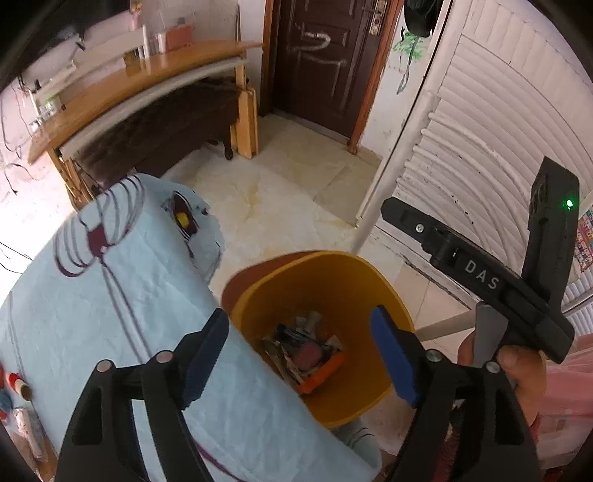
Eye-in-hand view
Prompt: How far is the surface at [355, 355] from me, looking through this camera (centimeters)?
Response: 40.2 centimeters

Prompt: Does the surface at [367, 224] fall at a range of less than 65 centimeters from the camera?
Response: yep

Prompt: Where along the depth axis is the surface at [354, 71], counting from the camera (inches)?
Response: 42.3 inches

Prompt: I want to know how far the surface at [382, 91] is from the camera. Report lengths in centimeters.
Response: 104.7 centimeters

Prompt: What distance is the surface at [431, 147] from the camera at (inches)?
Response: 11.7 inches

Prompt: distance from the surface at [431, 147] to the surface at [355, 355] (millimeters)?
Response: 402 millimeters

